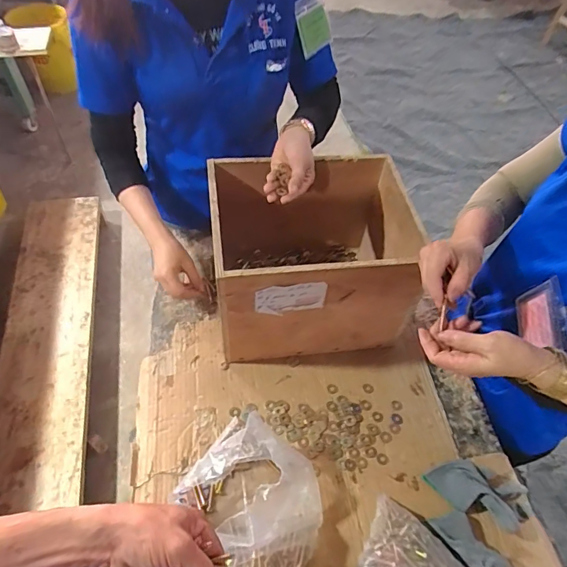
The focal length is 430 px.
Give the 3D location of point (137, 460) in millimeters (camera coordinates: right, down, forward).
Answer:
(-227, 276, 645)

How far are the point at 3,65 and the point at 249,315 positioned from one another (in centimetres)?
216.8

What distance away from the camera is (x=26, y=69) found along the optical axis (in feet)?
7.007

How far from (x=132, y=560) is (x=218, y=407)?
1.118ft

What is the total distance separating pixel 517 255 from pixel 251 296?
0.384 meters

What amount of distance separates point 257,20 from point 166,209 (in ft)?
1.309

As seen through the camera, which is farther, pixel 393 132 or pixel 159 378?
pixel 393 132

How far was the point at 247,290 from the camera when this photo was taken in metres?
0.601

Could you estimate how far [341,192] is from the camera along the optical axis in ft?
2.676

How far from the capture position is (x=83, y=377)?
1.370m

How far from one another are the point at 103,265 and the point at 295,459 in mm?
1464

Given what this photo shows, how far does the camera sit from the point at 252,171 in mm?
749

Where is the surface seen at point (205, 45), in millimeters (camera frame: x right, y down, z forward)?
(-123, -372, 708)

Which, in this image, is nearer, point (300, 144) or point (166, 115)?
point (300, 144)

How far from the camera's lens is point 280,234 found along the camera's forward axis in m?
0.875

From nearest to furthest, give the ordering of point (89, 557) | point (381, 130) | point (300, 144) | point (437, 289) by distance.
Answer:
point (89, 557) → point (437, 289) → point (300, 144) → point (381, 130)

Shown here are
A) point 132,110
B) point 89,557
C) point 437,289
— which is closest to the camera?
point 89,557

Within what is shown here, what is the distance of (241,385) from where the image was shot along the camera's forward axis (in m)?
0.723

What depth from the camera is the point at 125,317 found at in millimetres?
1646

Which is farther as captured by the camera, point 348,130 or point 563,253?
point 348,130

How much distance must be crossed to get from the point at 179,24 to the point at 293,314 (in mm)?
467

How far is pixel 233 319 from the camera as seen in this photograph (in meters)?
0.646

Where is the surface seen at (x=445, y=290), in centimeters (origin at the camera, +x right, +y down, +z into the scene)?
(19.7, 0.9, 51.7)
